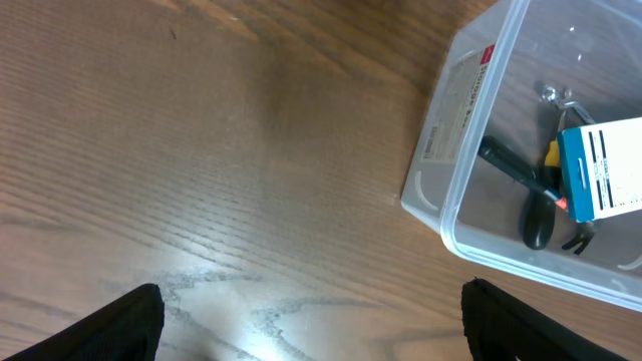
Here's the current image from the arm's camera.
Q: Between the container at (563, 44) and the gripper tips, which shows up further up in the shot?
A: The container at (563, 44).
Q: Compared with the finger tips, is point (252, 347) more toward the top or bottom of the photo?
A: Bottom.
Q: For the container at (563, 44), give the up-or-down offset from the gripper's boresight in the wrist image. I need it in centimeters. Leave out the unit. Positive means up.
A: 5
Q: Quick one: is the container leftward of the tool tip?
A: No.
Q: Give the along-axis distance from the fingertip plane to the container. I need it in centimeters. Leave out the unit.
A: 25
